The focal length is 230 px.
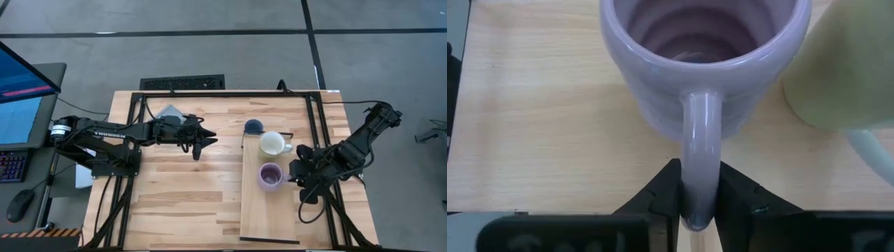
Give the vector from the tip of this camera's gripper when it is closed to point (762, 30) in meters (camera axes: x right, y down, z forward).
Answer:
(0.038, -0.070, 0.010)

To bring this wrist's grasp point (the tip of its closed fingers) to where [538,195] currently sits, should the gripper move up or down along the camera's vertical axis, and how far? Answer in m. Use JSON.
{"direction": "down", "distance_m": 0.037}

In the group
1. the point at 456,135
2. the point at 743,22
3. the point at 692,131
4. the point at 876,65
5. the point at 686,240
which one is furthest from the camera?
the point at 456,135

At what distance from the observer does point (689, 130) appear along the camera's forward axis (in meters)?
0.078

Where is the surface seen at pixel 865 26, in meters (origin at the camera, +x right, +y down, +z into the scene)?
(0.085, -0.044, 0.098)

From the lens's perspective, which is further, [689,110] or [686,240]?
[686,240]

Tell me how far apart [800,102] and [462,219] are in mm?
286

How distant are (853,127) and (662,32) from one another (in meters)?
0.138

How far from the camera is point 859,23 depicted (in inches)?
3.96

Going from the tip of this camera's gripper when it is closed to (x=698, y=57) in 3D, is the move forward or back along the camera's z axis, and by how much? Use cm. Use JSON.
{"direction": "forward", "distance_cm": 5.5}

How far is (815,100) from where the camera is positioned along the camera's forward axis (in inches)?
5.94

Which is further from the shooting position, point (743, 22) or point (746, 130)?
point (746, 130)

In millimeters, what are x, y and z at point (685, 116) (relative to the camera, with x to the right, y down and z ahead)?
(5, -4, 80)

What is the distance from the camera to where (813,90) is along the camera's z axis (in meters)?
0.148

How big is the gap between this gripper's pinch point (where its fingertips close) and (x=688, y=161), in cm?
3.3

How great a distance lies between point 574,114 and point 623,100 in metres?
0.044

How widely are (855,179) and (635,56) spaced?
0.193 m

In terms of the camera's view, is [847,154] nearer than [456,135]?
Yes

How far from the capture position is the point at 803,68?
0.153 m

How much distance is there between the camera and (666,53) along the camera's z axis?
156 millimetres

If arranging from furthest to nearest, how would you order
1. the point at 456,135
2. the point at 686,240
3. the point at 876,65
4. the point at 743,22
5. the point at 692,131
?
the point at 456,135
the point at 686,240
the point at 743,22
the point at 876,65
the point at 692,131

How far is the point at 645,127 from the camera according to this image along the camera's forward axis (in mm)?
189

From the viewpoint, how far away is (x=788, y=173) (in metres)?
0.177

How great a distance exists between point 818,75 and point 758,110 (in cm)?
5.5

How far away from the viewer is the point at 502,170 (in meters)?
0.190

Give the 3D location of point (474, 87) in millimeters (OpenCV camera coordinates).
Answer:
(-179, -36, 204)
